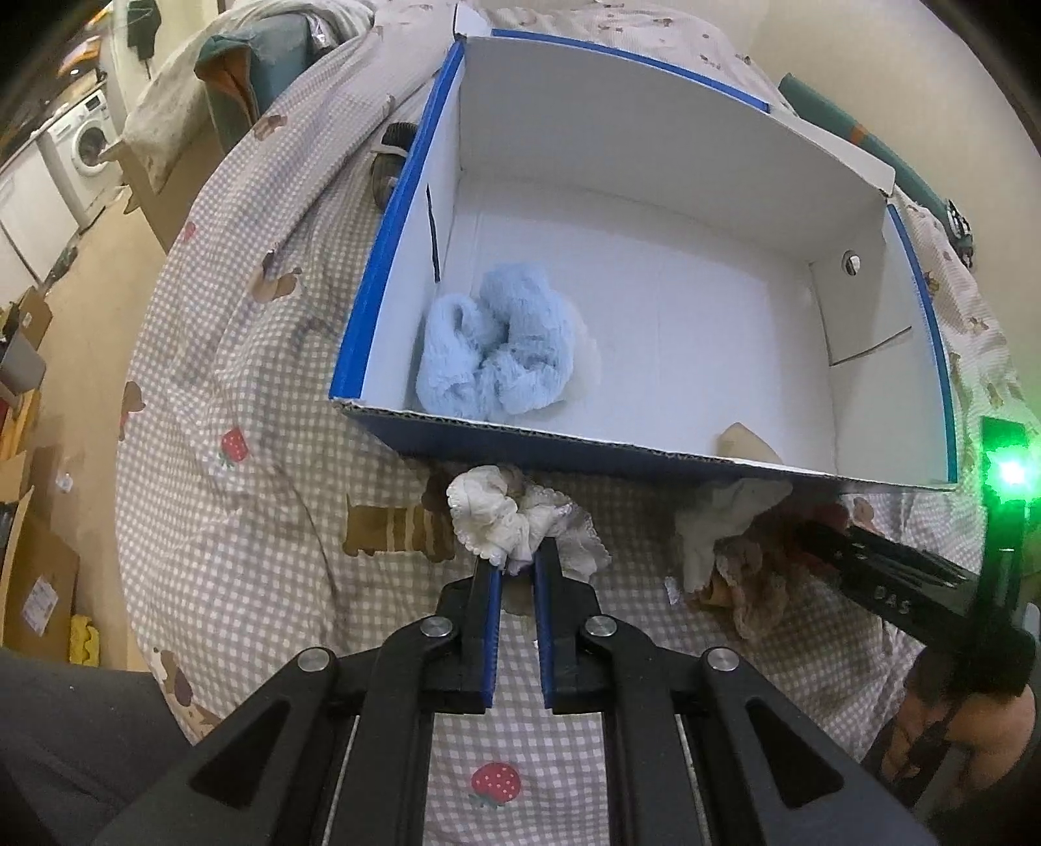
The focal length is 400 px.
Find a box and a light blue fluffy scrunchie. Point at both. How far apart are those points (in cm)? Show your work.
Box: pixel (706, 227), depth ≈ 27.0 cm
Light blue fluffy scrunchie: pixel (500, 351), depth ≈ 19.2 cm
Offset across the image ≈ 21.2 cm
Depth offset = 27.0 - 19.2 = 7.8 cm
Total distance = √(offset across the image² + depth offset²) = √(21.2² + 7.8²) = 22.6 cm
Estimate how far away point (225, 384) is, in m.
0.203
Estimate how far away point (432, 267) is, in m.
0.208
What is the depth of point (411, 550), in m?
0.185
